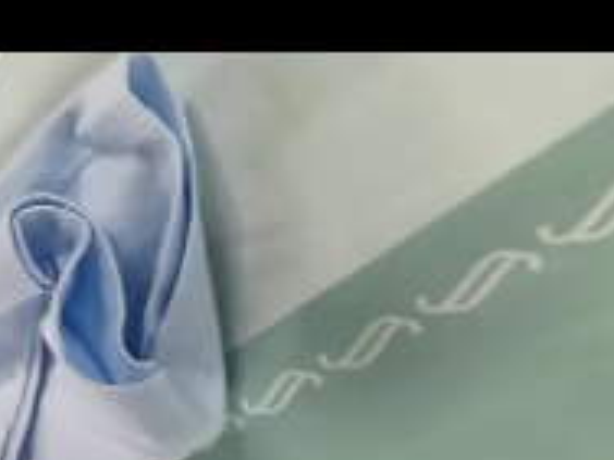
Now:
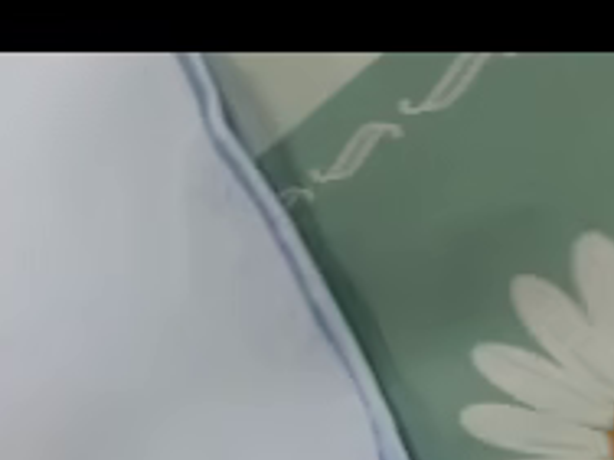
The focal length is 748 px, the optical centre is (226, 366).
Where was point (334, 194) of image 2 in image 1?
[272, 425]
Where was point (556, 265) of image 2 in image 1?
out of view
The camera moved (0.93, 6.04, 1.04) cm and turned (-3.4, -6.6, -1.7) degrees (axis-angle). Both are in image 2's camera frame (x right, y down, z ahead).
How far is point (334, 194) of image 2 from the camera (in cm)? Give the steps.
Match in image 1: (272, 425)
Lens distortion: small
Corrected for the turn = (272, 425) rotated by (3.4, 6.6, 1.7) degrees = (358, 384)
Disparity in y = 384 − 194 = 190 px
Pixels from centre = 384 − 366 = 18 px
Depth = (focal length × move down − pixels from centre × move ahead) ÷ disparity = (748 × 6.04 − 18 × 1.04) ÷ 190 = (4517.92 − 18.72) ÷ 190 = 4499.2 ÷ 190 = 23.7 cm
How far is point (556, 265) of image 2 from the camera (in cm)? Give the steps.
Match in image 1: out of view, so can't triangulate
Estimated depth ≈ 19.8 cm
